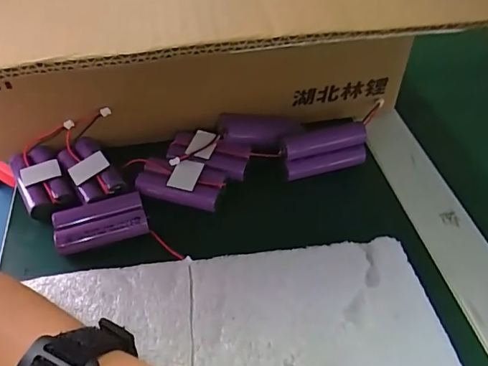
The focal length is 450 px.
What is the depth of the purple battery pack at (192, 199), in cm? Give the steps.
Opposite edges: (135, 179), (216, 200)
True size ~ 6.5 cm
Size in pixels = sqrt((216 - 135)**2 + (200 - 179)**2) = 84 px
Distance = focal length * true size / size in pixels = 450 * 6.5 / 84 = 34.8 cm
